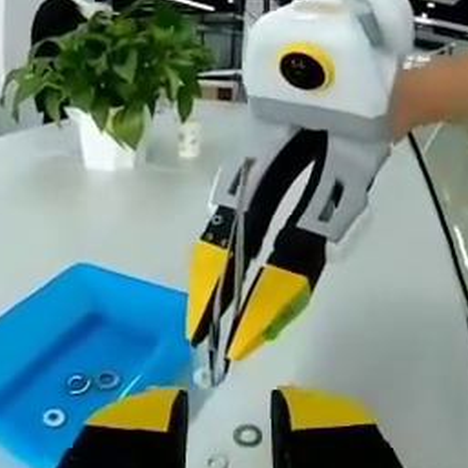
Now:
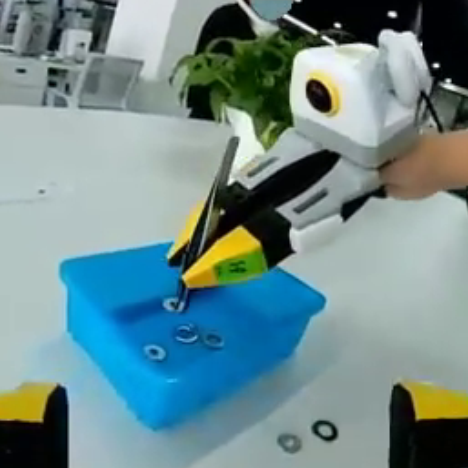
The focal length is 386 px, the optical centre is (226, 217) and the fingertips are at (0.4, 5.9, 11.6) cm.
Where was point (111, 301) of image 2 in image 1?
out of view
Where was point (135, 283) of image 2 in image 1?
[21, 347]
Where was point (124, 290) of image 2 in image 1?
[11, 361]
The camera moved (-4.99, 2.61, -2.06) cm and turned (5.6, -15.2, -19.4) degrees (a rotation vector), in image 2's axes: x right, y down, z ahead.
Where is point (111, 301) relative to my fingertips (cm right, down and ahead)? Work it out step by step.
In image 1: out of view, so can't triangulate
Depth ≈ 28.2 cm
Right of the camera ≈ -8.8 cm
Down from the camera ≈ 6.5 cm
From the fingertips = (right, down, depth) - fingertips = (-8.8, 6.5, 28.2) - (0.4, 5.9, 11.6) = (-9.2, 0.6, 16.6) cm
Between the fingers? no
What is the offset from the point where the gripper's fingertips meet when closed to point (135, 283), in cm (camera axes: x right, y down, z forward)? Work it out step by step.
In image 1: (21, 347)
Lens distortion: too large to triangulate
Depth ≈ 29.6 cm
Right of the camera ≈ -7.2 cm
Down from the camera ≈ 5.2 cm
From the fingertips = (right, down, depth) - fingertips = (-7.2, 5.2, 29.6) - (0.4, 5.9, 11.6) = (-7.6, -0.7, 18.0) cm
Between the fingers? no
